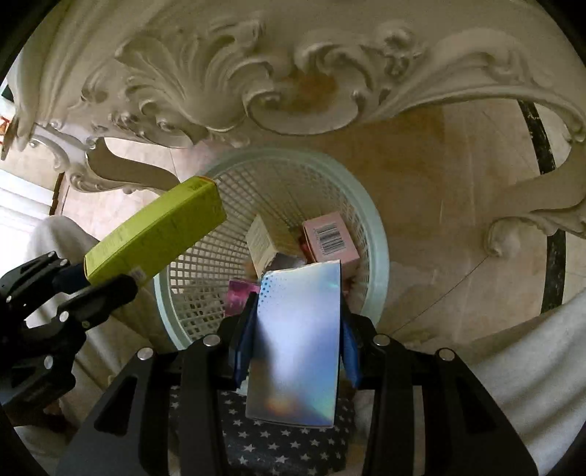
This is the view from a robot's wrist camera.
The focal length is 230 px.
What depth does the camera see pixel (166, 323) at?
roughly 21.3 cm
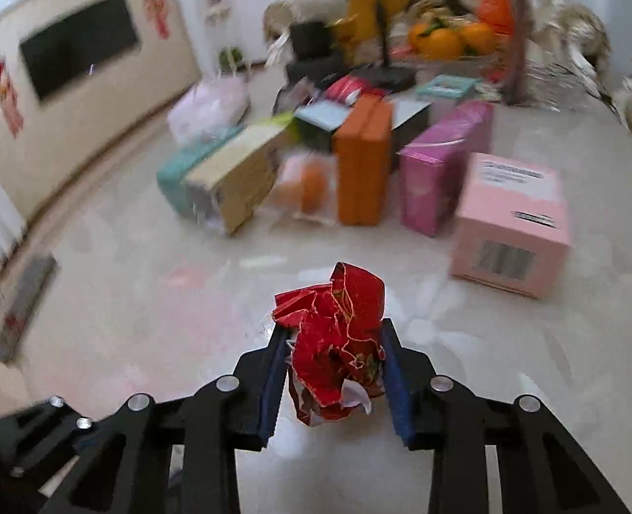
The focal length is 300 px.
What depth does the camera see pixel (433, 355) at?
roughly 13.8 cm
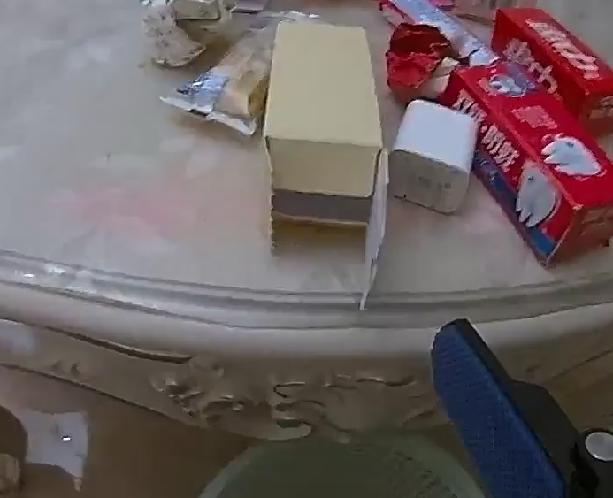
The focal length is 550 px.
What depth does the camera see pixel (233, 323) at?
roughly 20.6 cm
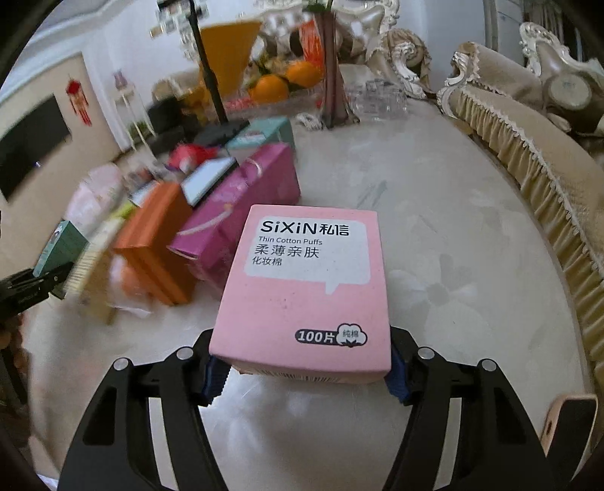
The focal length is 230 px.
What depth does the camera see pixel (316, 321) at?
roughly 8.0 cm
